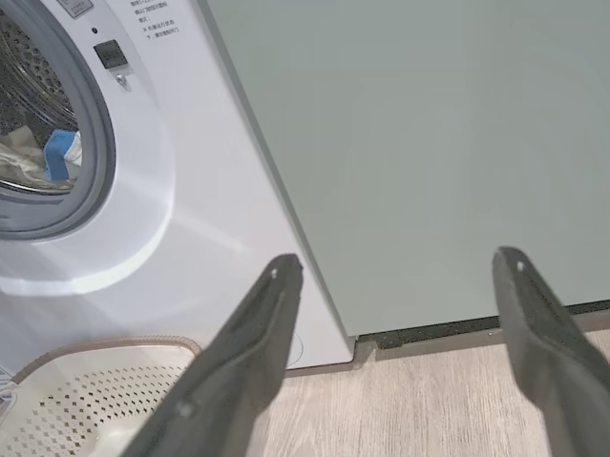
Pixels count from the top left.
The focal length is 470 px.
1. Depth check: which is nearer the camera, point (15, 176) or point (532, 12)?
Point (532, 12).
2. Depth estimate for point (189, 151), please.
About 47 centimeters.
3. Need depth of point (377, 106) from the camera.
About 41 centimeters.
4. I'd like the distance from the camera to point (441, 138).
About 42 centimeters.
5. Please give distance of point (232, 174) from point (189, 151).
About 4 centimeters.
